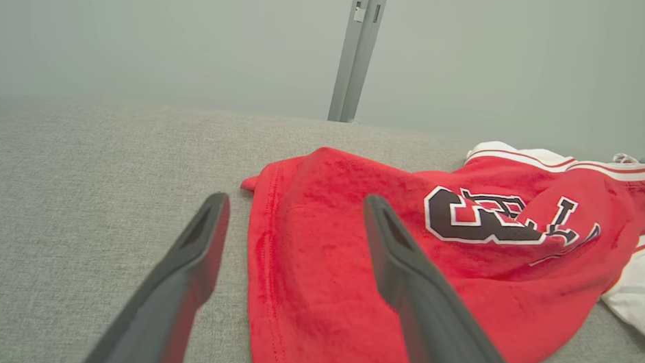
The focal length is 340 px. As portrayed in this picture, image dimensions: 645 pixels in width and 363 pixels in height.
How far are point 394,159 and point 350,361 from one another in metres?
0.26

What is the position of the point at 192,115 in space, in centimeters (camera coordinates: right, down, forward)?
(-16.7, -8.5, 41.4)

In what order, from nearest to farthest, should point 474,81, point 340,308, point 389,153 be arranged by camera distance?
point 340,308, point 389,153, point 474,81

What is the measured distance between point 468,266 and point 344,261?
0.298 feet

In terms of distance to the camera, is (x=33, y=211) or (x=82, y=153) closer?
(x=33, y=211)

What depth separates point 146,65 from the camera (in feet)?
2.20

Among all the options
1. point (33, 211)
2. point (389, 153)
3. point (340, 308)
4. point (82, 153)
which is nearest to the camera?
point (340, 308)

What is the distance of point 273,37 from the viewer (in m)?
0.70

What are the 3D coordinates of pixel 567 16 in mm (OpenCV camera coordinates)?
(556, -375, 805)

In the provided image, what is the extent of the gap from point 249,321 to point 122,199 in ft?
0.48

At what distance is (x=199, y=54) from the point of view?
2.243 ft

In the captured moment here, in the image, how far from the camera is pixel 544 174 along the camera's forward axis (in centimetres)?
37.2

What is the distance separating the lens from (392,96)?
2.757 ft

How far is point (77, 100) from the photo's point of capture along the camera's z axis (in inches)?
15.57

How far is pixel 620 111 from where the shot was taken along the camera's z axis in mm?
987

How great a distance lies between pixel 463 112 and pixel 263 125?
65.8cm

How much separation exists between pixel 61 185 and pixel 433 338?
0.29 metres

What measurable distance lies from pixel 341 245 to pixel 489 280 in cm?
10.4

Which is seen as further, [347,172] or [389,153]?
[389,153]

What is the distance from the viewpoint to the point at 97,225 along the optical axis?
0.22 metres

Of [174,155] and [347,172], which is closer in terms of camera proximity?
[347,172]

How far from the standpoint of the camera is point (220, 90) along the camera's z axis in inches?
28.88

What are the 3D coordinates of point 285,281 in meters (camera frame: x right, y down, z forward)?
(-0.024, 0.064, 0.211)
